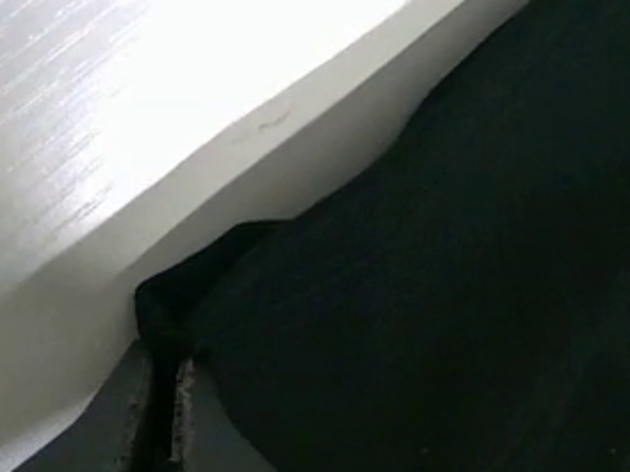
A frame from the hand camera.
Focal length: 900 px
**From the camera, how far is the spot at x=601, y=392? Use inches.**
10.0in

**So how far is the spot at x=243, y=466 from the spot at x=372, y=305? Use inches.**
3.7in

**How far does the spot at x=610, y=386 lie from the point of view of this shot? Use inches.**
10.1in

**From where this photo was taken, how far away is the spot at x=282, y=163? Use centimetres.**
16.4cm

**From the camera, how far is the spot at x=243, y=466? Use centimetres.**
9.2cm

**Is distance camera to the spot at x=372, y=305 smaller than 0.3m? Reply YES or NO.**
YES

